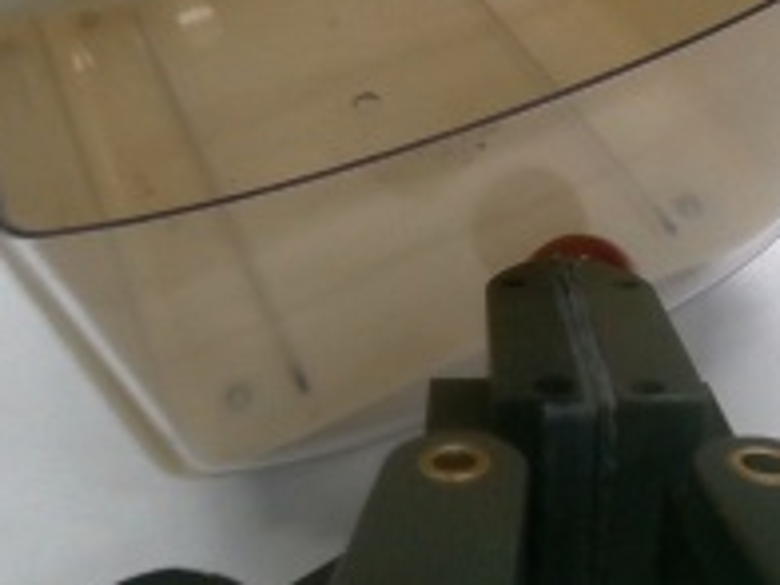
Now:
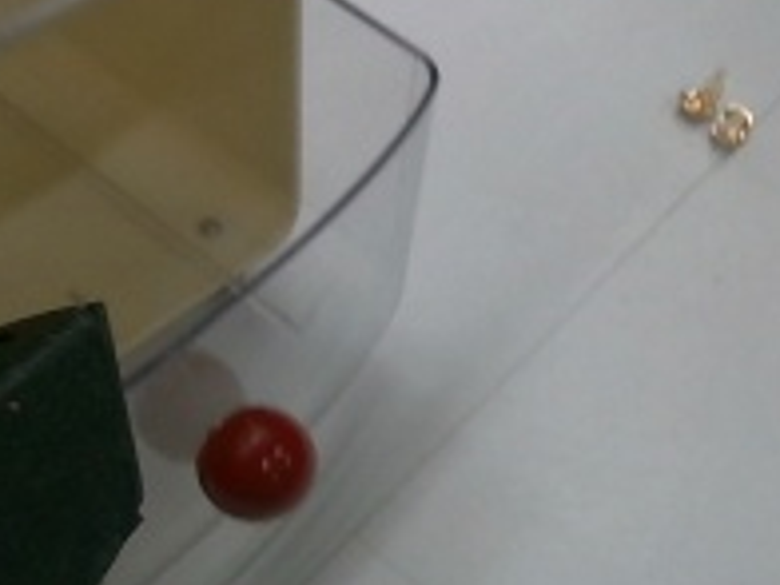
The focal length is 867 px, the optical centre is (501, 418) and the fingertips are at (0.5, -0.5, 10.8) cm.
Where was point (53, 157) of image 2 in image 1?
[532, 79]
